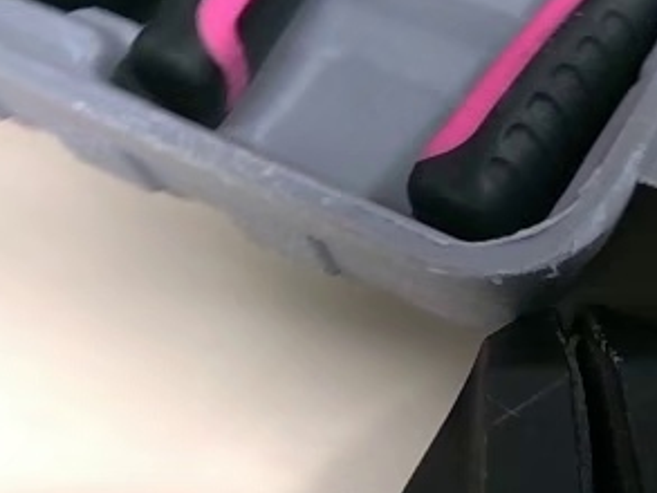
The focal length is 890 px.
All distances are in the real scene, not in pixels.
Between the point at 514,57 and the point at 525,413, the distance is 5 centimeters.
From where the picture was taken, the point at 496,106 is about 10 centimeters away.
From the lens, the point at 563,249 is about 8 centimeters away.
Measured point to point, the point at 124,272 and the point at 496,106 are 5 centimeters apart.
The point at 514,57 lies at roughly 10 centimeters from the camera.
